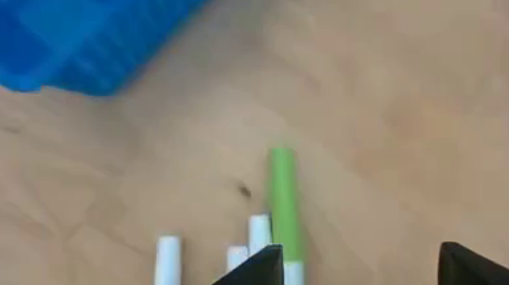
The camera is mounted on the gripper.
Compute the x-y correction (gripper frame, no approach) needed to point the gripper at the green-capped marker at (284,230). It's 0.024 meters left and 0.024 meters down in the gripper's frame.
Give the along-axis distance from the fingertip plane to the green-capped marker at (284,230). Close to 0.065 meters.
